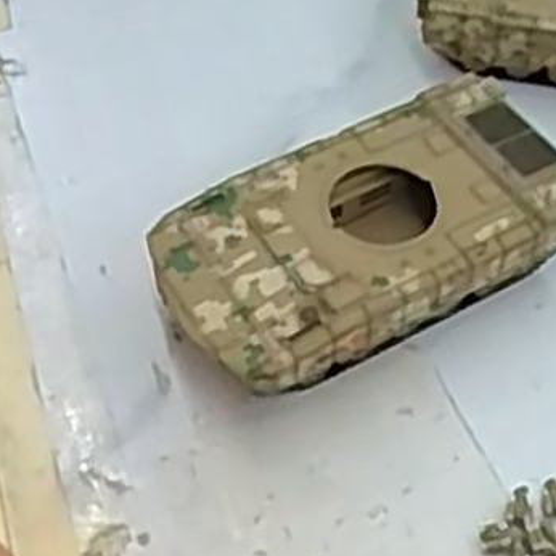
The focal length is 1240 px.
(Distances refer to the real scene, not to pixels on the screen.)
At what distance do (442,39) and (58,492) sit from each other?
0.511 feet

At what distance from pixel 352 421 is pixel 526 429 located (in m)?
0.038

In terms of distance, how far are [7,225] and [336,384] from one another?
0.092 metres

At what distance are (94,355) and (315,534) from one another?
0.067 metres

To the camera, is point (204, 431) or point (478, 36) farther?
point (478, 36)

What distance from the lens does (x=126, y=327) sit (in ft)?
0.954

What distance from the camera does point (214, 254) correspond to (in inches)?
10.86

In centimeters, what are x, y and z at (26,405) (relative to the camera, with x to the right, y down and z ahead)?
(-5.5, 2.8, 27.8)

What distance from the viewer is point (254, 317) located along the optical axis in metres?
0.265

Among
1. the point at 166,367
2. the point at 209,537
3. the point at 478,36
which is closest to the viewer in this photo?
the point at 209,537

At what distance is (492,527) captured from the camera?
0.255 m

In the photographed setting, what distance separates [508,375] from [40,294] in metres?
0.111

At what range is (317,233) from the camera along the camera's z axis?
0.915ft

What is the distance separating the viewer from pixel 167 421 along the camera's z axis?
10.83 inches

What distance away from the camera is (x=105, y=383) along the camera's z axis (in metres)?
0.281

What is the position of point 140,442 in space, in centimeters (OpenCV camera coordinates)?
(-2.9, 3.5, 27.2)

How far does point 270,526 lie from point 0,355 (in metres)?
0.074

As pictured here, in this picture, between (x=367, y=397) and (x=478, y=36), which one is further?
(x=478, y=36)

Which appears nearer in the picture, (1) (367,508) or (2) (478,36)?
(1) (367,508)

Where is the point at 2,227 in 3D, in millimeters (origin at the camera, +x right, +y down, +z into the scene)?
(-68, -13, 308)

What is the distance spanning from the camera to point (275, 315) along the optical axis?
264mm

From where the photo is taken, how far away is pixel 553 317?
0.954 feet

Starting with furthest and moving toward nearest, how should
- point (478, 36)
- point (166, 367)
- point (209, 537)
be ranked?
point (478, 36) > point (166, 367) > point (209, 537)
